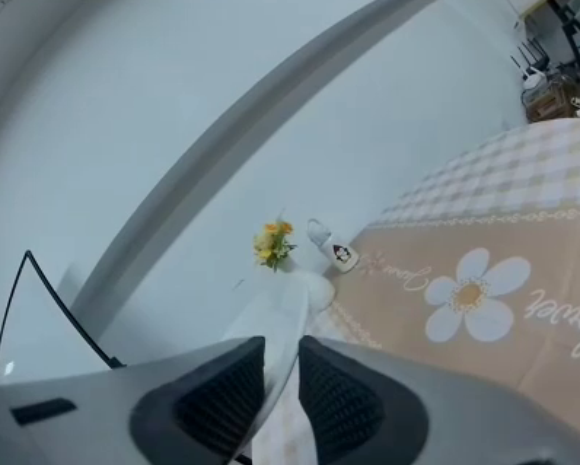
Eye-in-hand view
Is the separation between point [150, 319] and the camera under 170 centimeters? Yes
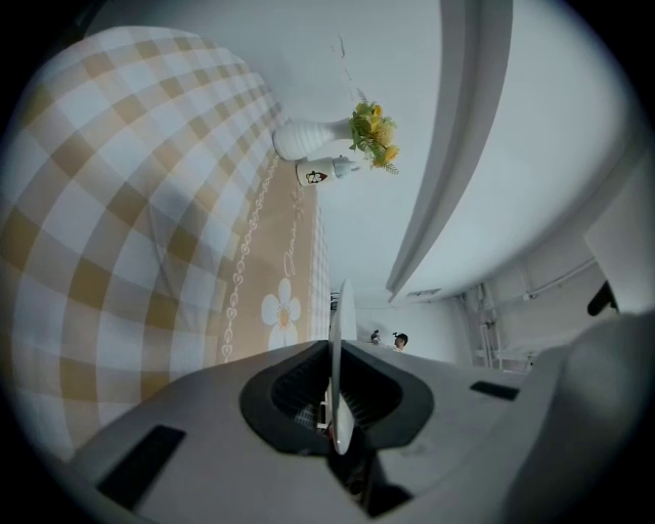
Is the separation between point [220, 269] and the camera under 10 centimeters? No
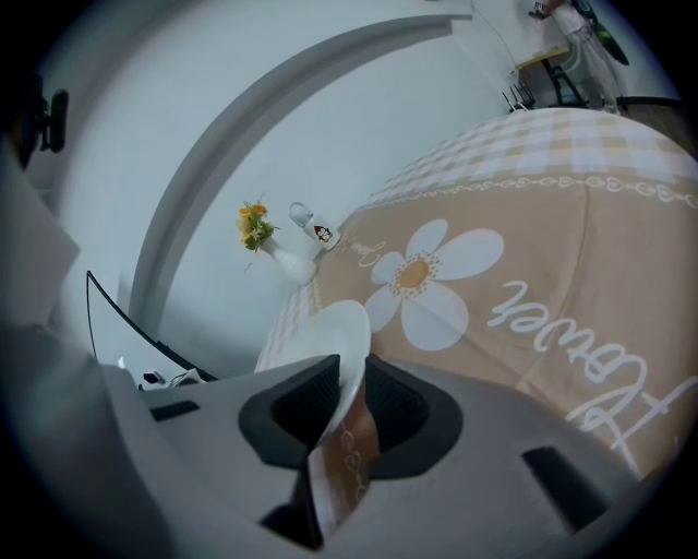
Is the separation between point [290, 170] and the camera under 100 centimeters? Yes
